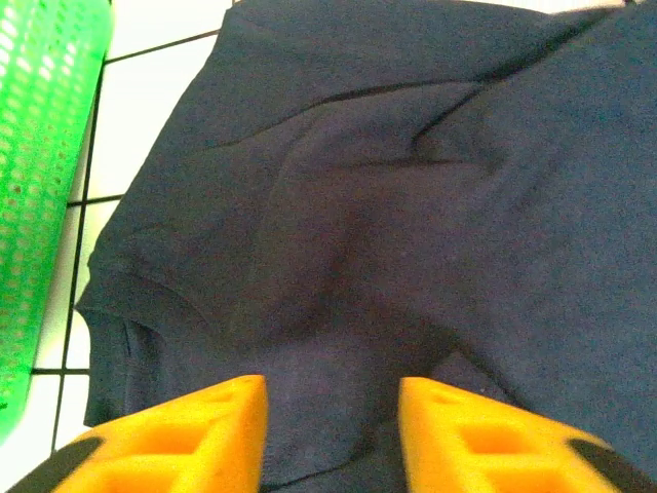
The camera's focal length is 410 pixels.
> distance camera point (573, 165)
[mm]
About 170 mm
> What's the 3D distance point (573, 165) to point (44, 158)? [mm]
About 264 mm
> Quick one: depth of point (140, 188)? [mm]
About 237 mm
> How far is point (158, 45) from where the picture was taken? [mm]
About 260 mm
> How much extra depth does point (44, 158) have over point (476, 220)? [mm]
About 44 mm
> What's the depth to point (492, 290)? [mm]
About 169 mm
